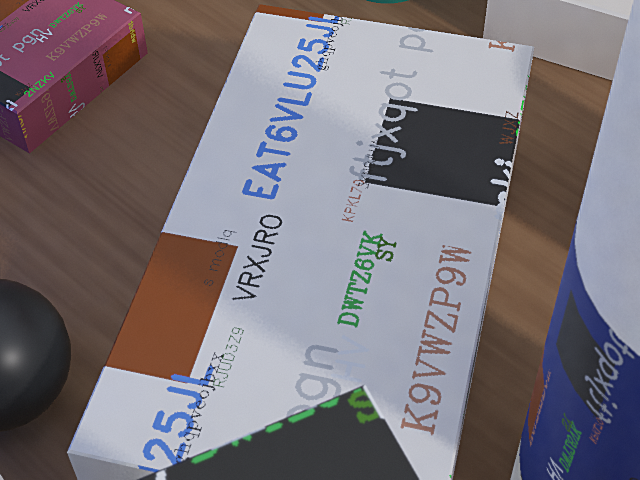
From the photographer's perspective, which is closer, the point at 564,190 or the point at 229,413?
the point at 229,413

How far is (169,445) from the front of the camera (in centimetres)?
36.0

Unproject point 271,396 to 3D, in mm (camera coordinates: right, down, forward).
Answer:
(-16, 51, 371)

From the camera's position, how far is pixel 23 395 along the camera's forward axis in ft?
1.330

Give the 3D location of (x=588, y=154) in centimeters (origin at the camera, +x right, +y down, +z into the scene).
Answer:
(12.2, -3.9, 52.2)

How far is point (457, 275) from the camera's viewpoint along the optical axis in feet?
1.314

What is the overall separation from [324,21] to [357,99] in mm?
49

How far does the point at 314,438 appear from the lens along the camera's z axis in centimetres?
22.2

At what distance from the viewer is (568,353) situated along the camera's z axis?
12.05 inches

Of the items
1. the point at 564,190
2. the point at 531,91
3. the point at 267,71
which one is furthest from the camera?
the point at 531,91

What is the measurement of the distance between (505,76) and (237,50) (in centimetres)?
16.0

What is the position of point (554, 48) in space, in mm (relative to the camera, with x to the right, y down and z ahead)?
(113, -92, 551)

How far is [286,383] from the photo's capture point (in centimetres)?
37.4

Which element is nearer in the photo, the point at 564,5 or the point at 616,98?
the point at 616,98

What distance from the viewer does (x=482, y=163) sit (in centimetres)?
43.3

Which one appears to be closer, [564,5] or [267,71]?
[267,71]

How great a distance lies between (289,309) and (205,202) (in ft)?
0.190

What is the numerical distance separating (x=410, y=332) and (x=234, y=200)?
8.6cm

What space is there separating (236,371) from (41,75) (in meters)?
0.210

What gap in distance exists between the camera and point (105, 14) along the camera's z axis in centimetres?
54.5

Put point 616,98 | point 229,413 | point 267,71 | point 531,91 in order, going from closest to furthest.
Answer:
point 616,98
point 229,413
point 267,71
point 531,91

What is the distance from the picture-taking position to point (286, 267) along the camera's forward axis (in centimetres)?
40.4

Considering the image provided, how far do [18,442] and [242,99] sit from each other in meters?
0.158
